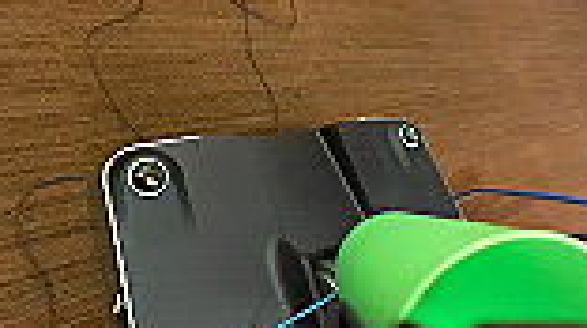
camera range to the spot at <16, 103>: 68.9 cm
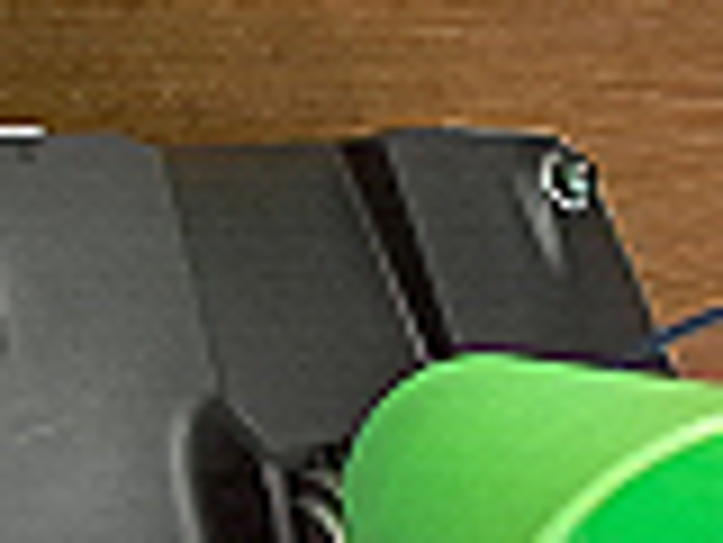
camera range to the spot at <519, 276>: 68.3 cm
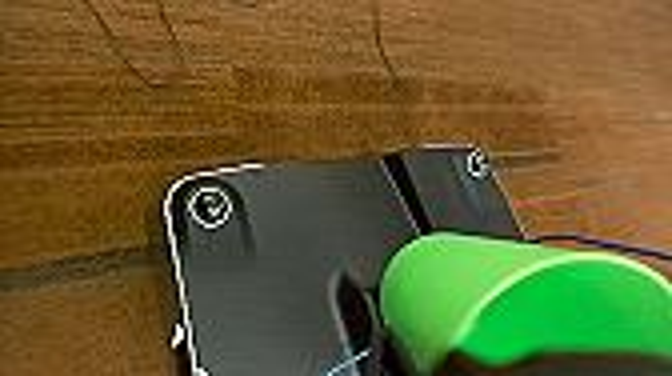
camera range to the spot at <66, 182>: 67.7 cm
